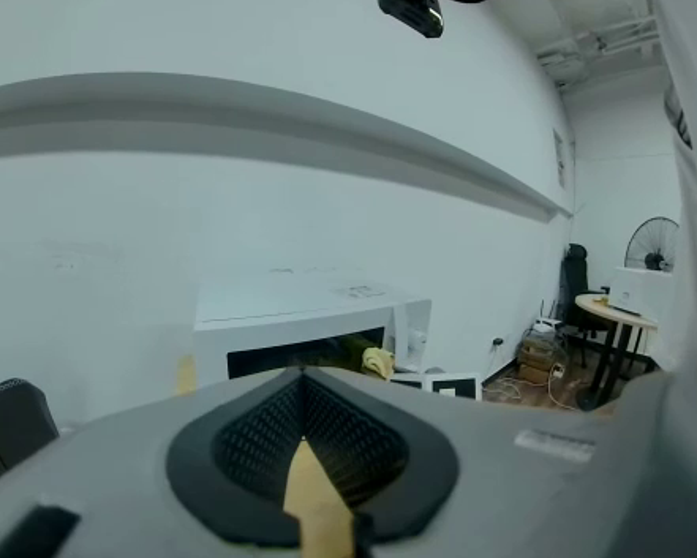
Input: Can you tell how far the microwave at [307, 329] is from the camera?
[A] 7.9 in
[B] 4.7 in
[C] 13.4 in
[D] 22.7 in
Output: [C]
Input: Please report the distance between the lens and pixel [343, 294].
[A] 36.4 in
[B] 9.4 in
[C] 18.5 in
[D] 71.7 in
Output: [C]
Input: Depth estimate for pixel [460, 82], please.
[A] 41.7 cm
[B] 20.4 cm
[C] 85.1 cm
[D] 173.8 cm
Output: [C]
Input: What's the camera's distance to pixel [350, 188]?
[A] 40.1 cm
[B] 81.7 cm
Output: [B]
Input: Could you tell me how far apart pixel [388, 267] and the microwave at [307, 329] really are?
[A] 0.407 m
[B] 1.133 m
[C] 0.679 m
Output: [C]
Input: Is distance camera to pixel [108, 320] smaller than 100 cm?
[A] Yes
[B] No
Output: [A]
